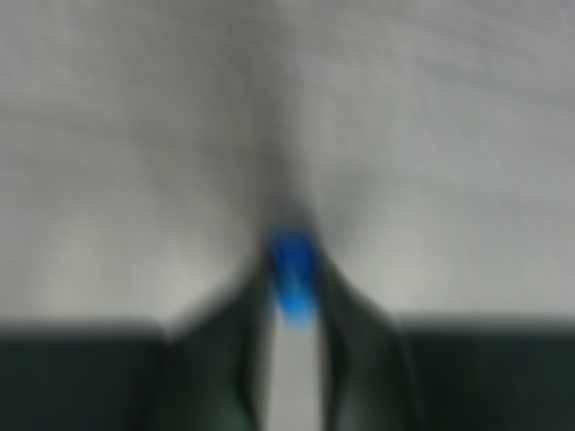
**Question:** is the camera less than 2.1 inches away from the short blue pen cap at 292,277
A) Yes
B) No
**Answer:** B) No

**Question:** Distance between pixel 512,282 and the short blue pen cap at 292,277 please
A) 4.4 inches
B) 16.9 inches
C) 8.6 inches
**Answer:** A) 4.4 inches

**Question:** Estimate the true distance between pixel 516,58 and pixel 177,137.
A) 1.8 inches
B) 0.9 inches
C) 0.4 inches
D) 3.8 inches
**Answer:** D) 3.8 inches

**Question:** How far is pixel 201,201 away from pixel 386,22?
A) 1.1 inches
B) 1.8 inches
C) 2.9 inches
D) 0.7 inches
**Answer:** C) 2.9 inches

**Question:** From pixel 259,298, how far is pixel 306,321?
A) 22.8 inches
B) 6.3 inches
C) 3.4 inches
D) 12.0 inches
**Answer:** C) 3.4 inches

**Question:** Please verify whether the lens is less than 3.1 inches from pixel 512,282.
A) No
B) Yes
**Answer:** A) No

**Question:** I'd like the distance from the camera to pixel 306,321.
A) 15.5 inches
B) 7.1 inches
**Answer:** B) 7.1 inches

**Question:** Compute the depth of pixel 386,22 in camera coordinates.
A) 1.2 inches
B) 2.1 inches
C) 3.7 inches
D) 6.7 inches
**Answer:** C) 3.7 inches

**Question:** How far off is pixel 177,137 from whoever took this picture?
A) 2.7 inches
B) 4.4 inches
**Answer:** B) 4.4 inches

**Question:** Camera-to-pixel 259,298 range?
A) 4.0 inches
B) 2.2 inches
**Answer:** A) 4.0 inches

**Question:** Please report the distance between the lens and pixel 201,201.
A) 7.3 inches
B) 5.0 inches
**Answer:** B) 5.0 inches

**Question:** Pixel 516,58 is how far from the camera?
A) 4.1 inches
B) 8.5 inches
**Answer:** A) 4.1 inches

